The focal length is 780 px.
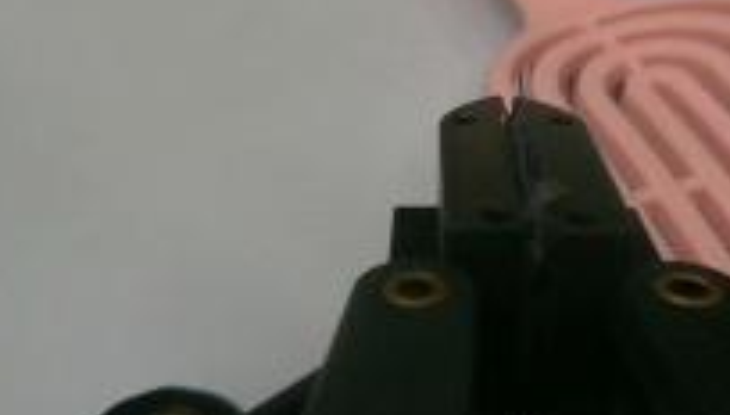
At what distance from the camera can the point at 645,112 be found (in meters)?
0.147

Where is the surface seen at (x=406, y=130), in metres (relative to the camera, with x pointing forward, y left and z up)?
(0.197, -0.011, 0.020)

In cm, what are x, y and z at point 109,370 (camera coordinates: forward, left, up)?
(16.9, 5.2, -3.3)

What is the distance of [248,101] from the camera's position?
0.690 feet

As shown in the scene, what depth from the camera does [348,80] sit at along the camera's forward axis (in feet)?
0.688

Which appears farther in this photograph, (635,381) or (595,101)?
(595,101)

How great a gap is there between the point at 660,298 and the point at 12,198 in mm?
173

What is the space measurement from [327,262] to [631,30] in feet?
0.279

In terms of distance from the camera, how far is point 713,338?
65mm

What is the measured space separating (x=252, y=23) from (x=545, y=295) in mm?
171

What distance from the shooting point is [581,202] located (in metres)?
0.081

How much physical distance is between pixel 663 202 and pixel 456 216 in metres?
0.057

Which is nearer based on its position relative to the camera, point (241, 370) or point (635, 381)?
point (635, 381)

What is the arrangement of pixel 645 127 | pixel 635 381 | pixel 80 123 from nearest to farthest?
pixel 635 381
pixel 645 127
pixel 80 123

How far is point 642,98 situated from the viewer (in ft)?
0.493

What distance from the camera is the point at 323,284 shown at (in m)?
0.174

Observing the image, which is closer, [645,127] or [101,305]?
[645,127]

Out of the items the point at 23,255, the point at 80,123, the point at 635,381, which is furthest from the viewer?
the point at 80,123

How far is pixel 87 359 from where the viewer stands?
0.172m

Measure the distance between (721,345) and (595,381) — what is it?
17 millimetres

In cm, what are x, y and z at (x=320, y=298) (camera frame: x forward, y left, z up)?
(17.2, 0.9, -1.9)

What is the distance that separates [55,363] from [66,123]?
0.233 feet

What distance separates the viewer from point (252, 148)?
0.657ft
